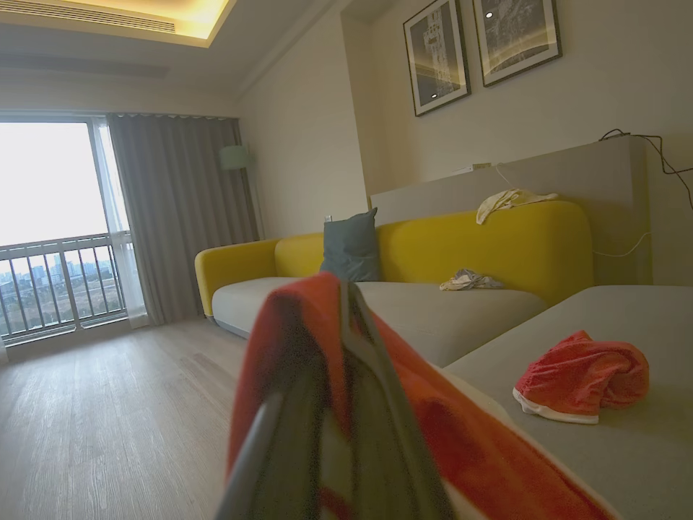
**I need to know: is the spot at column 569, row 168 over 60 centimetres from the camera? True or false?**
True.

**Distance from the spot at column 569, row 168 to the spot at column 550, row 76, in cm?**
It's about 52.8 centimetres.

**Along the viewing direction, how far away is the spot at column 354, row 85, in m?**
Somewhere near 2.342 metres.

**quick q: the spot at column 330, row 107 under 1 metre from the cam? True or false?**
False.

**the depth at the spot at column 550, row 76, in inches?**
I'd say 64.0 inches.

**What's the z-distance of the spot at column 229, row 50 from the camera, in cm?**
Roughly 276.5 centimetres.

